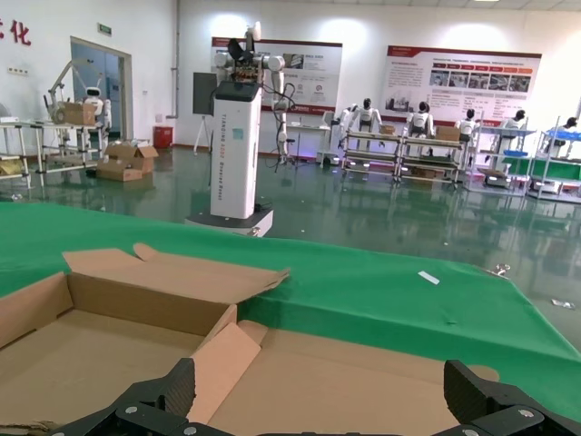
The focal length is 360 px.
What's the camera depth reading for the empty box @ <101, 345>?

0.42 meters

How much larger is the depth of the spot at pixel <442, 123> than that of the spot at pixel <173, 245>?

5.37 meters

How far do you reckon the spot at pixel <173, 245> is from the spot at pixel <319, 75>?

6.17 meters

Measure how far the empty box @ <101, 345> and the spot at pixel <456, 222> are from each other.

4.09 meters

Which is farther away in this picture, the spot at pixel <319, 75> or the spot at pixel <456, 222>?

the spot at pixel <319, 75>

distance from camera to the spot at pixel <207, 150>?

6.93 meters

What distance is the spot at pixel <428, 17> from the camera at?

5.84 meters

